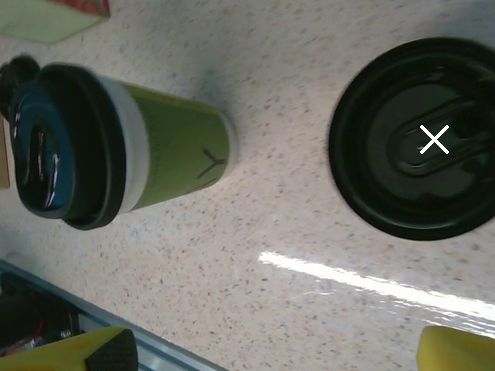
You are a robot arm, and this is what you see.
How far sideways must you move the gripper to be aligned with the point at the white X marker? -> Right 7.8 centimetres.
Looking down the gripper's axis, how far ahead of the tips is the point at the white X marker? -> 10.0 centimetres.
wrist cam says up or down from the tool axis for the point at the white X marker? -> Up.
